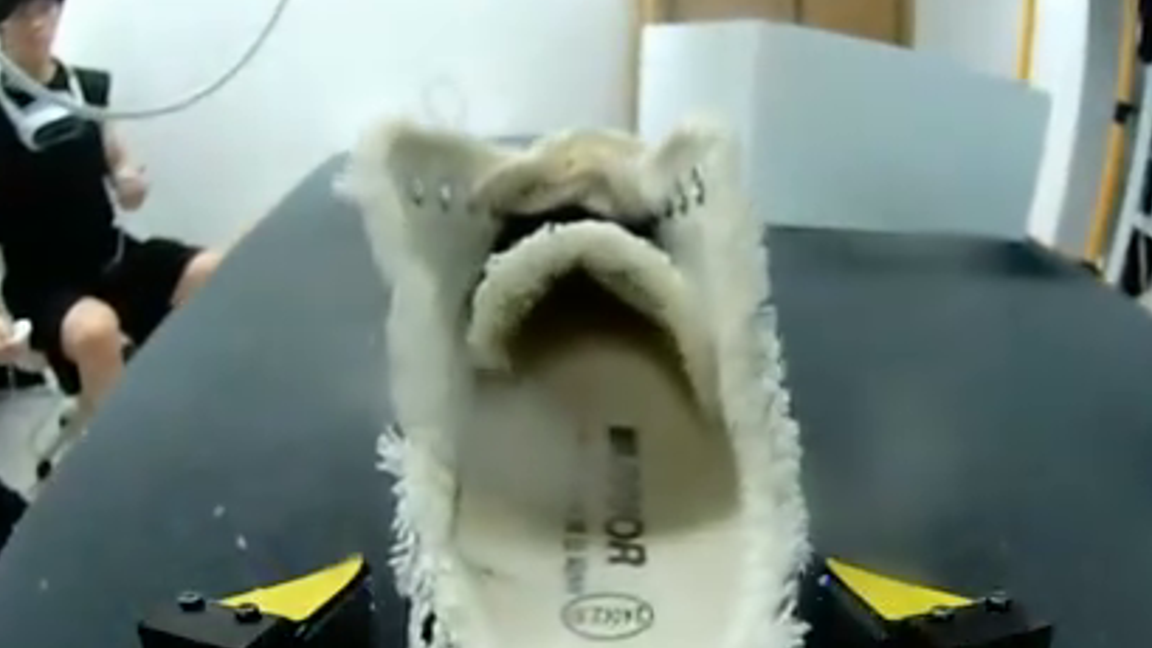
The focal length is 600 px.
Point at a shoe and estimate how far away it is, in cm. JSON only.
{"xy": [587, 514], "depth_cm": 12.7}
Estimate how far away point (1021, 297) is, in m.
0.320
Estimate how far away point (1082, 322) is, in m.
0.292
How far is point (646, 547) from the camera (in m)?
0.118
